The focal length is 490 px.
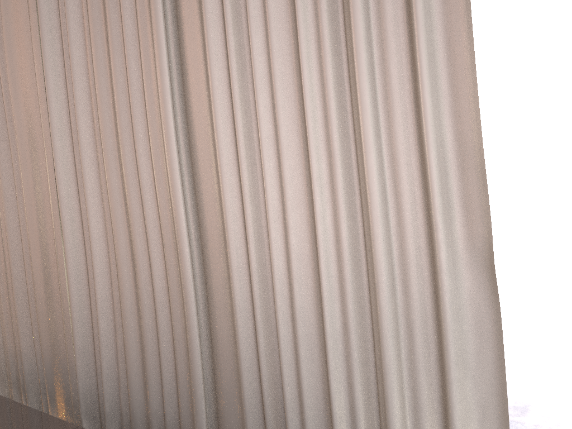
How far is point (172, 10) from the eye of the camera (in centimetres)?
115

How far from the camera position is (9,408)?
133cm

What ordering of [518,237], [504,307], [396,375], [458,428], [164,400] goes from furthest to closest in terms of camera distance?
[518,237], [504,307], [164,400], [396,375], [458,428]

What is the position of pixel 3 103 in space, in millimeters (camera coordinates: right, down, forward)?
(-914, -281, 1599)

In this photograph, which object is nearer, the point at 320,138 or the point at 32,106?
the point at 320,138

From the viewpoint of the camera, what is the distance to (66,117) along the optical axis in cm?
141

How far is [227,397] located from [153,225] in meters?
0.44

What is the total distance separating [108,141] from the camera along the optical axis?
128 centimetres

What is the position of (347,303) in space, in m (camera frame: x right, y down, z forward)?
(0.11, 0.21, 0.91)

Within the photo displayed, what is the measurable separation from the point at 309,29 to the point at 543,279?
9.91ft

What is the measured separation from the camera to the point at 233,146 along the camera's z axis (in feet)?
3.46

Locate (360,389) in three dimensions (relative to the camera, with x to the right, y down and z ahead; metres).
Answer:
(0.14, 0.37, 0.92)

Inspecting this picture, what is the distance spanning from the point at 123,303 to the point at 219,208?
0.44m

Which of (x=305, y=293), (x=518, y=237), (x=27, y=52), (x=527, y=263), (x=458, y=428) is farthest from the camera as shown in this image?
(x=518, y=237)

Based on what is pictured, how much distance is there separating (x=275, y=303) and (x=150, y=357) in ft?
1.58

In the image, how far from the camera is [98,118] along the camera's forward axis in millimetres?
1294

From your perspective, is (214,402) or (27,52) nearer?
(214,402)

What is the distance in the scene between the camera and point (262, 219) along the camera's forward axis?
1039 mm

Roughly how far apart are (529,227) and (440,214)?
529cm

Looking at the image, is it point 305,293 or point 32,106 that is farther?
point 32,106

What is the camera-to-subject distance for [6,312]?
1.68 m

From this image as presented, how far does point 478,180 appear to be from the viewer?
0.75 m

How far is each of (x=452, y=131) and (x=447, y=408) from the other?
1.49ft
